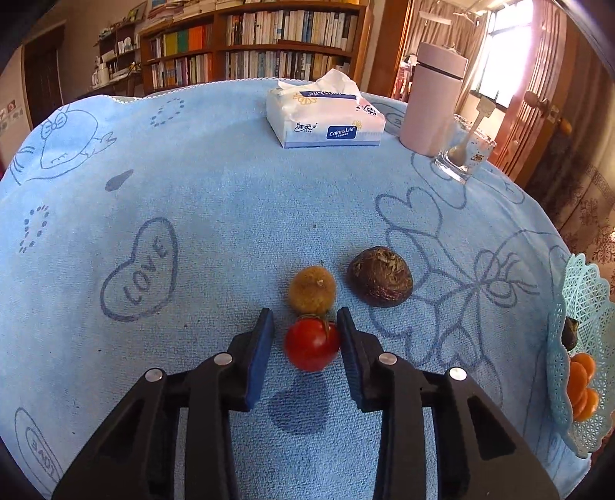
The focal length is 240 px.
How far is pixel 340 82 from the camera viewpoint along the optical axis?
0.24 metres

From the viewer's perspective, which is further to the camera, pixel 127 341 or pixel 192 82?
pixel 192 82

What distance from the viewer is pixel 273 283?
5.44 inches

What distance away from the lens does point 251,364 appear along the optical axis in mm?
75

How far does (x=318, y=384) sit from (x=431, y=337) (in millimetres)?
76

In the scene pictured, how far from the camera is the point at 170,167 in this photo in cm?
19.0

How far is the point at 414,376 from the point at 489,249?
0.19m

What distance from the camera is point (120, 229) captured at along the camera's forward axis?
14.3cm

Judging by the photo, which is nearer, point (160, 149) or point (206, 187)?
point (206, 187)

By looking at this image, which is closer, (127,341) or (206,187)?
(127,341)

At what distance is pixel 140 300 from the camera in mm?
118

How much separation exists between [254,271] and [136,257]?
0.283 ft

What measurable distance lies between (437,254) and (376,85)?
1.27 meters

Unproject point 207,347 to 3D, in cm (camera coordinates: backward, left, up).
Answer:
(-11.1, 5.2, -5.0)

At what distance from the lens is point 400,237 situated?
17.2 centimetres

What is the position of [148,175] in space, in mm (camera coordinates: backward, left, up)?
(-181, 150, 74)

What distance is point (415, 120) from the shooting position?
0.25 meters
